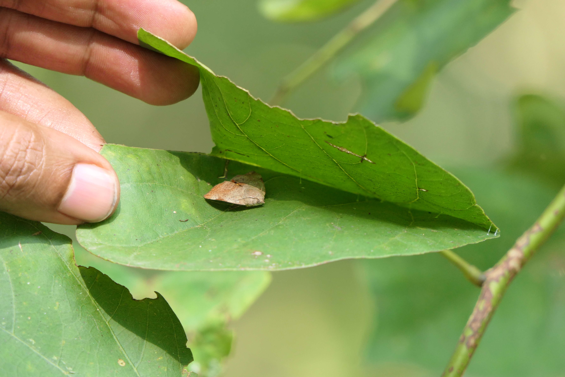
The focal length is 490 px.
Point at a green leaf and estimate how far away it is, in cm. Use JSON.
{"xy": [252, 232], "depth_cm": 12.0}
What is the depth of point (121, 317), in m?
0.128
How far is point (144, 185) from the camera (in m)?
0.129
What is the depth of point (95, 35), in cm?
16.9
